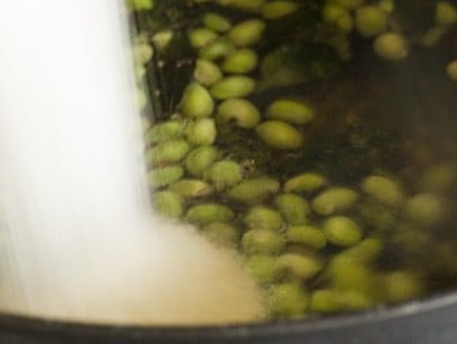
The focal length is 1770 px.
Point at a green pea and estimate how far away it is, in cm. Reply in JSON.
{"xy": [338, 301], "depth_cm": 42.9}
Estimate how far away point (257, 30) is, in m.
0.52
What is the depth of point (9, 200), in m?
0.46
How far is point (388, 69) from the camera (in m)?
0.51
